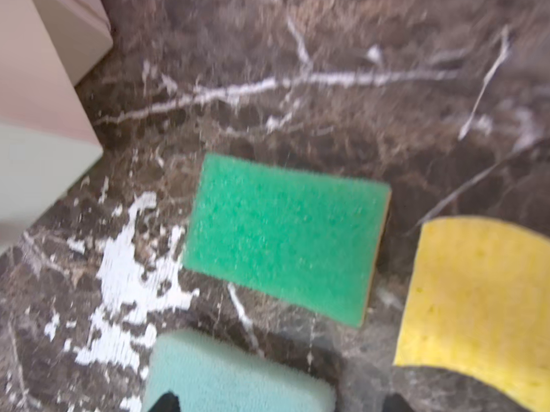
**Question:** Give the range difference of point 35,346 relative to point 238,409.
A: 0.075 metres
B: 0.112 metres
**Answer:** B

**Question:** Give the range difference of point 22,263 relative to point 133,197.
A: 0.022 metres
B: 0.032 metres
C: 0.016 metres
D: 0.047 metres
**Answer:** D

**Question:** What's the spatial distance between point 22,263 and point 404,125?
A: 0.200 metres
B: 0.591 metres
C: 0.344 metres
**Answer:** C

